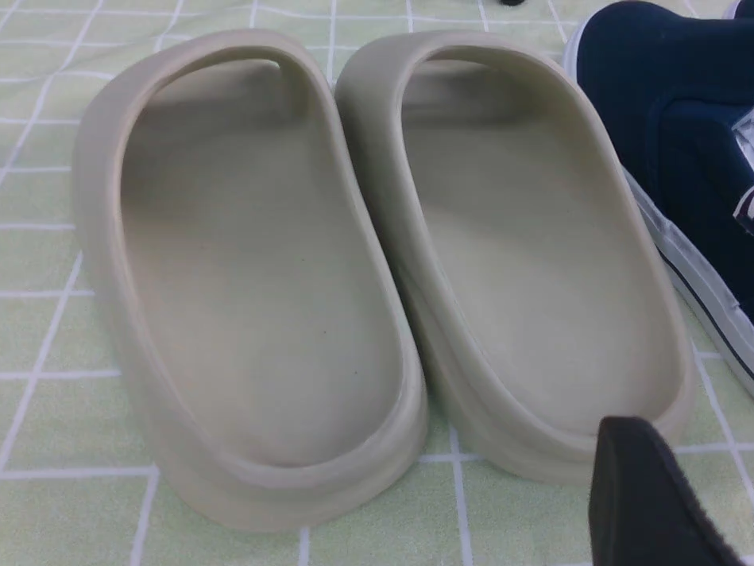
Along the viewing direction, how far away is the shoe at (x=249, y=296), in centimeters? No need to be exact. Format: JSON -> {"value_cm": 26}
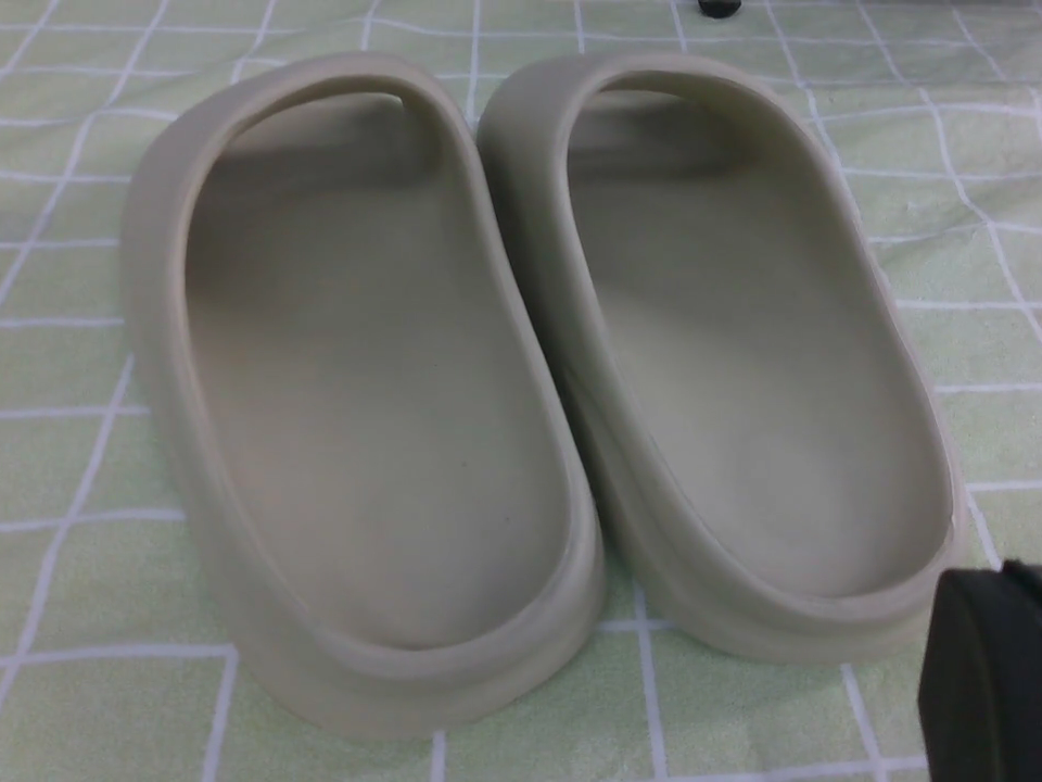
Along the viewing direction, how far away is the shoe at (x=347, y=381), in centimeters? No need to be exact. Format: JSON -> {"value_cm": 27}
